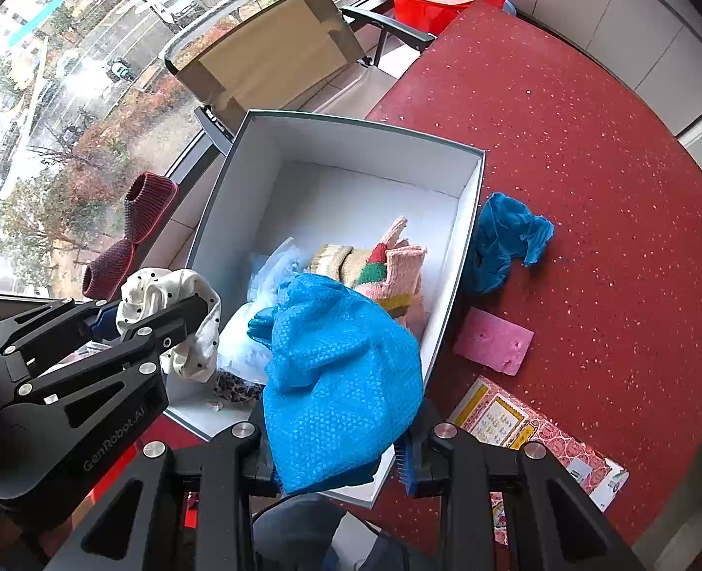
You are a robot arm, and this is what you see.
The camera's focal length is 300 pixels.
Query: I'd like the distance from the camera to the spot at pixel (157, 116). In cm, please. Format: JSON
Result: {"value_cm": 168.9}
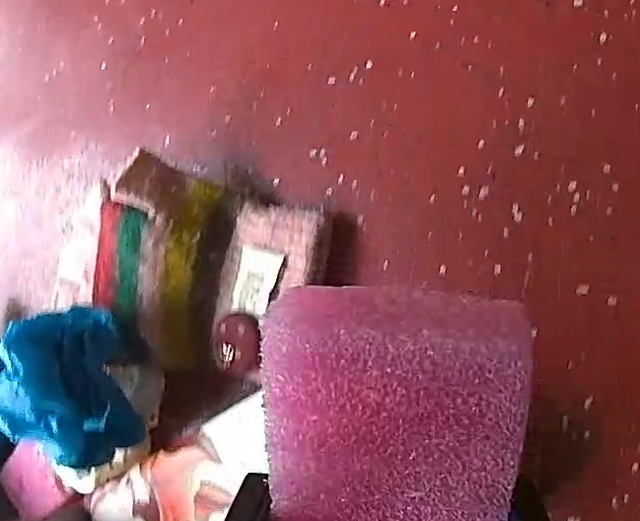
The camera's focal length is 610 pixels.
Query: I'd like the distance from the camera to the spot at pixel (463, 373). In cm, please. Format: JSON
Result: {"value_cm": 9.3}
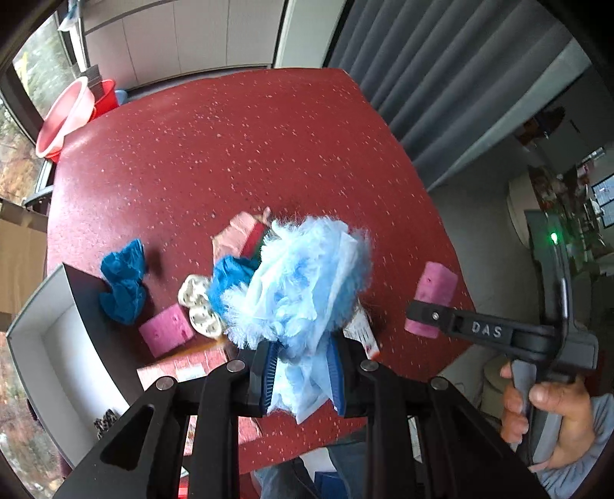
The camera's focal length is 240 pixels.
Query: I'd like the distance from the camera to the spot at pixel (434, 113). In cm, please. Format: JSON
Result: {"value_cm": 59.3}
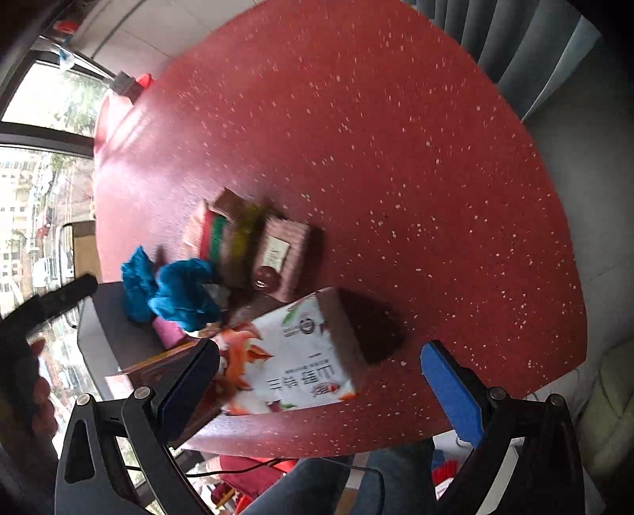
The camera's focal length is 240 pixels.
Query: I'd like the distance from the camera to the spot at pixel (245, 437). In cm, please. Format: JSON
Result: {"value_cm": 28.4}
